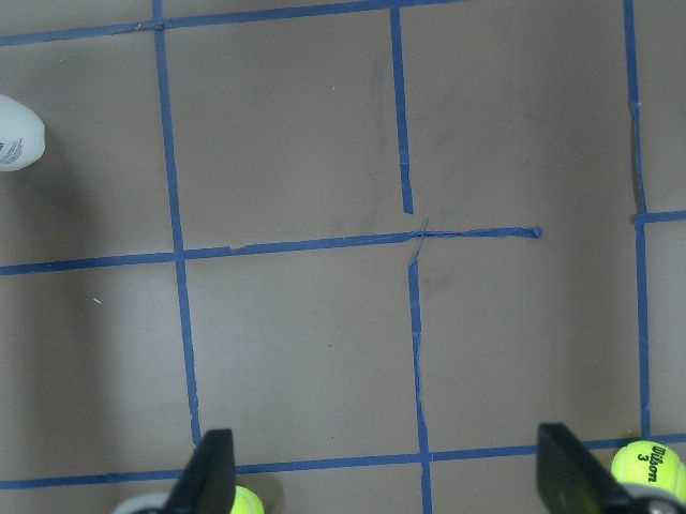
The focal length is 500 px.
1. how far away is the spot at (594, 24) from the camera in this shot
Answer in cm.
Roughly 50.1 cm.
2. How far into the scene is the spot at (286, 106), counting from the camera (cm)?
The spot at (286, 106) sits about 51.1 cm away.
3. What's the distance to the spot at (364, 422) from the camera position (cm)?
53.6 cm.
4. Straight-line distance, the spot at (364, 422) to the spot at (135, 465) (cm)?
Somewhere around 25.6 cm.
